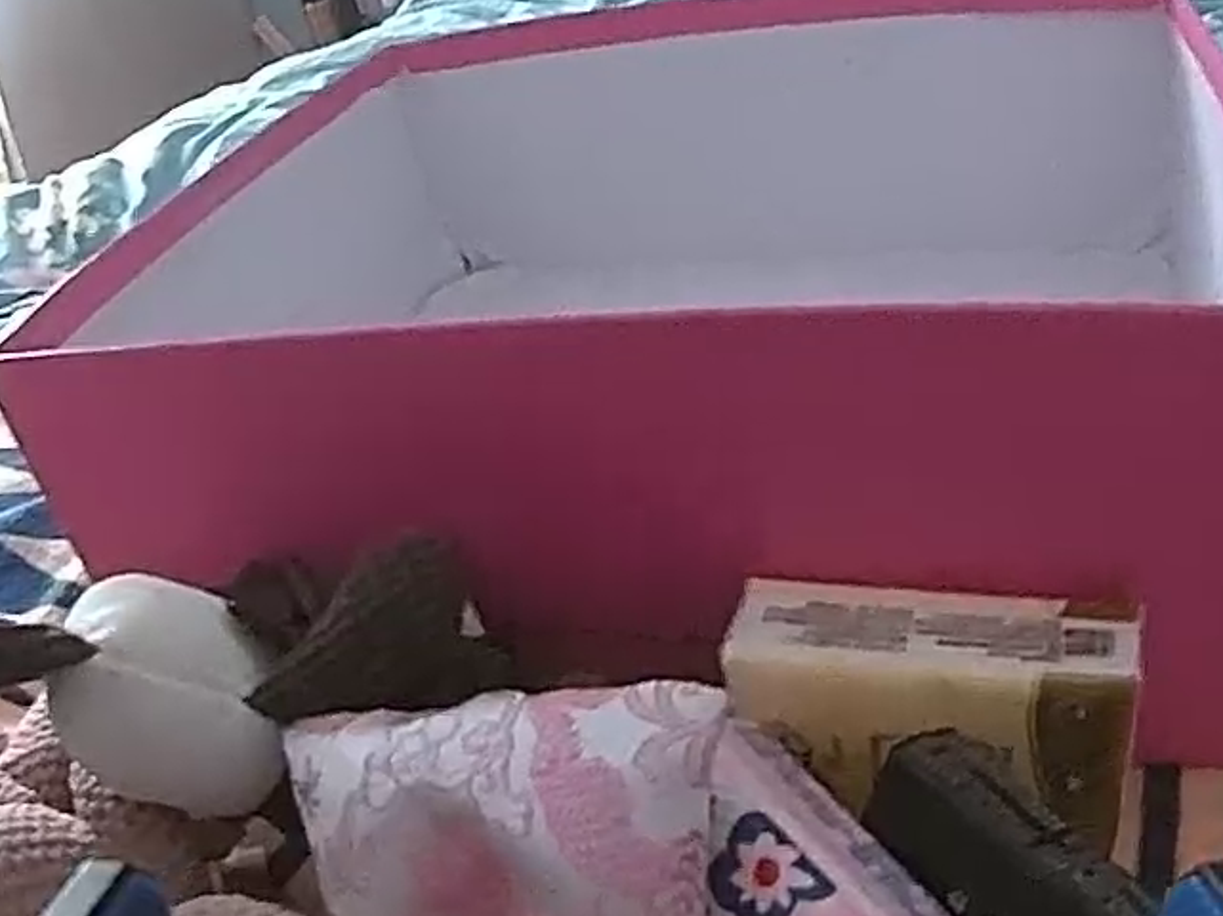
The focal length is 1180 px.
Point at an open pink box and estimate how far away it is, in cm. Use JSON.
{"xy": [666, 474], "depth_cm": 20.8}
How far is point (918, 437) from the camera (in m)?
0.188
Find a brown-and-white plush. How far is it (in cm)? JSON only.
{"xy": [170, 684], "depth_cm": 18.5}
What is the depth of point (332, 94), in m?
0.383
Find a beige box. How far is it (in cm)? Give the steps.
Position in the image: (933, 665)
Edges: (720, 663), (1133, 739)
Size in the image = sqrt((1133 - 720)**2 + (739 - 663)**2) = 420 px
Actual size ~ 7.2 cm
Depth = focal length * actual size / size in the image = 1180 * 7.2 / 420 = 20.2 cm
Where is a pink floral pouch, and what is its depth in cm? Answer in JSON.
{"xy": [516, 913], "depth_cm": 16.1}
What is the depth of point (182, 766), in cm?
18.7
